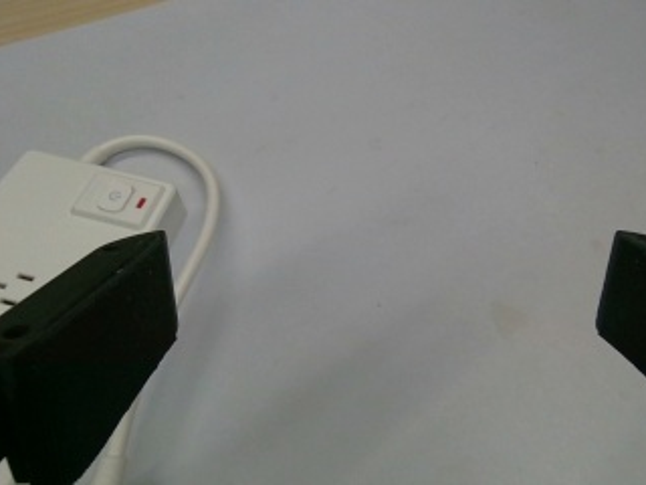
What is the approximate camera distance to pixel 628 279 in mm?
80

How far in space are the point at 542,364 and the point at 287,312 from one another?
13.5 centimetres

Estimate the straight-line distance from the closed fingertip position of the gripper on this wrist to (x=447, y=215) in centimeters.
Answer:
16.7

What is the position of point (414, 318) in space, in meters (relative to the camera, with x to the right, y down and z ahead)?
(0.049, 0.040, 0.230)

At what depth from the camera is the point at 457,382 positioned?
0.697 ft

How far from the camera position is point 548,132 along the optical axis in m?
0.31

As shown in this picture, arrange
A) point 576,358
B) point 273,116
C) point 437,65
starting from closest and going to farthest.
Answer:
1. point 576,358
2. point 273,116
3. point 437,65

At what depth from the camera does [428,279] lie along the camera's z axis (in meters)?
0.24

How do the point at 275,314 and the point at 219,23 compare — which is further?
the point at 219,23

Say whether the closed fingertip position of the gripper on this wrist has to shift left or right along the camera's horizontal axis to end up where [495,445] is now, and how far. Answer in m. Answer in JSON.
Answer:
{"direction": "right", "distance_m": 0.062}

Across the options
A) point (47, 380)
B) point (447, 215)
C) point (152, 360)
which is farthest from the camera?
point (447, 215)

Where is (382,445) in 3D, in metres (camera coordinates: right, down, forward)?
(0.027, 0.092, 0.196)

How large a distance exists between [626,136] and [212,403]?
339 millimetres

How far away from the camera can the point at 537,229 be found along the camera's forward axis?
264mm

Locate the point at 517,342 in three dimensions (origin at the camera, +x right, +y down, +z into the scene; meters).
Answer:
(0.104, 0.053, 0.225)

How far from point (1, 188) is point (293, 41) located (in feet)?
0.74

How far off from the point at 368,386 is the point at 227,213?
12.7cm

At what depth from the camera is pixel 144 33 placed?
1.128ft

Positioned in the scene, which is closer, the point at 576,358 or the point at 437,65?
the point at 576,358

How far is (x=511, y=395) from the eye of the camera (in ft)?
0.69

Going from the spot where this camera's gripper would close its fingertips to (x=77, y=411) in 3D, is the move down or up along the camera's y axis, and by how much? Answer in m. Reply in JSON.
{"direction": "down", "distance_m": 0.018}

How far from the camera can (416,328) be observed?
0.23m

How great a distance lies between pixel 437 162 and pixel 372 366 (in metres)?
0.15

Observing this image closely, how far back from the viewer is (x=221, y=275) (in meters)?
0.24

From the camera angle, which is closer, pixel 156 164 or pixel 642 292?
pixel 642 292

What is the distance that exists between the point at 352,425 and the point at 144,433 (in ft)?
0.30

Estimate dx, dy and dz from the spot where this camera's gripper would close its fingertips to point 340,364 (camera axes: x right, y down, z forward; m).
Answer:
(-0.010, 0.054, 0.104)
